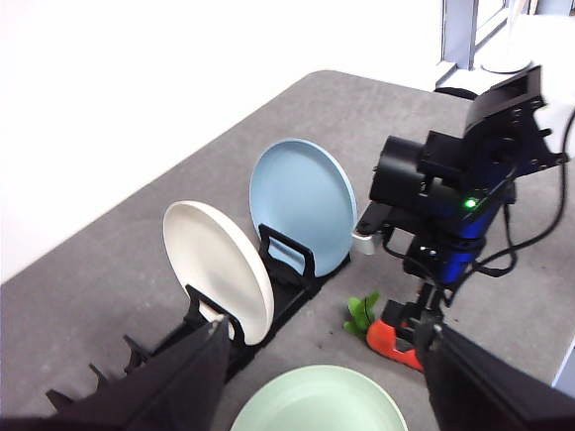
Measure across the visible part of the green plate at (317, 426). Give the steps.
True span ≈ 19.1 cm
Opposite edges: (235, 420), (404, 420)
Apparent span = 404 - 235 = 169 px
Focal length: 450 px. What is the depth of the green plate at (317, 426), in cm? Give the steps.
Distance = focal length × true span / apparent span = 450 × 19.1 / 169 = 50.9 cm
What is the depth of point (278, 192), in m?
0.682
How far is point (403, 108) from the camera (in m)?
1.001
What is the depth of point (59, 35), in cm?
69.9
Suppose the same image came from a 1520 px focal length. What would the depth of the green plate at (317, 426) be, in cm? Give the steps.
Distance = focal length × true span / apparent span = 1520 × 19.1 / 169 = 171.8 cm
